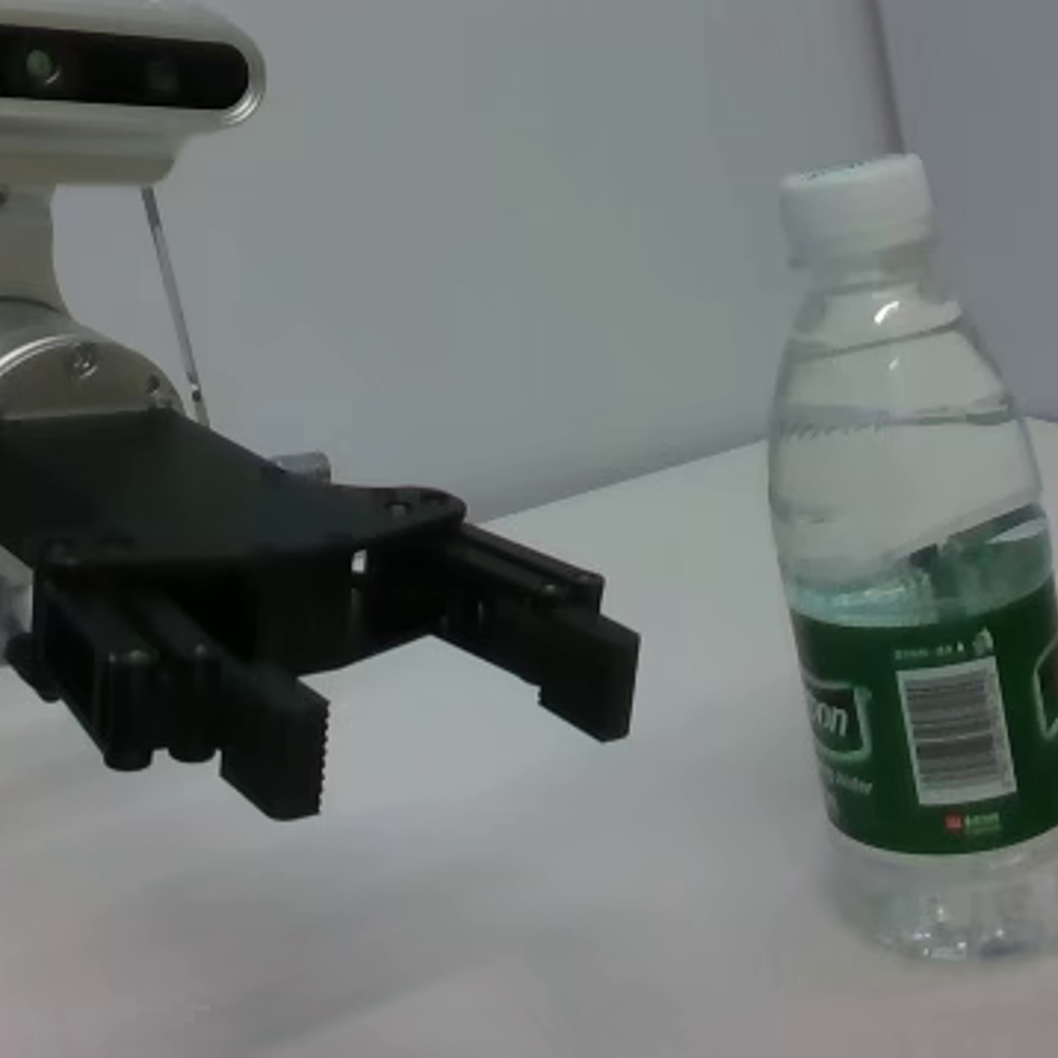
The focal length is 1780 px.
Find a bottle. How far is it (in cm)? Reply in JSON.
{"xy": [902, 468], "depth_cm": 38.3}
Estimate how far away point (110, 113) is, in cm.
37.9
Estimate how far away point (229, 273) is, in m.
0.810
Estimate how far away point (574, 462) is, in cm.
86.6
